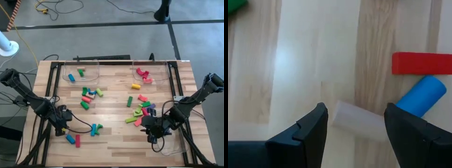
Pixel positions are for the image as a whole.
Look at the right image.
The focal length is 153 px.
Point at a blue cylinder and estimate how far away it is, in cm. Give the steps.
Pixel: (423, 96)
Edges: (412, 87), (431, 106)
Size in pixels = √((431 − 412)² + (106 − 87)²) = 27 px
Physical size ≈ 2.9 cm
Depth = focal length × physical size ÷ size in pixels = 153 × 2.9 ÷ 27 = 16.4 cm
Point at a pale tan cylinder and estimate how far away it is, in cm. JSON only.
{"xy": [356, 122], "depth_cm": 17.3}
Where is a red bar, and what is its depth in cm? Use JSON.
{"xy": [423, 63], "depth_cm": 17.6}
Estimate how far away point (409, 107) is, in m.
0.167
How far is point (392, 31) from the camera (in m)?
0.184
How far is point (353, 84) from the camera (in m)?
0.180
